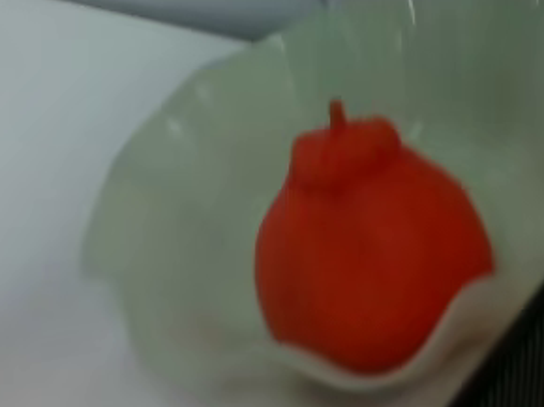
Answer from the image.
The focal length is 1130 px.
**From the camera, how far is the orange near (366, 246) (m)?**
0.382 m.

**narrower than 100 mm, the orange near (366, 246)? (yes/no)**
Yes.

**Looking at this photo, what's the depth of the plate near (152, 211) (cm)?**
46.6 cm.

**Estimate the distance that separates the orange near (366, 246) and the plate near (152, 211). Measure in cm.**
11.8 cm.

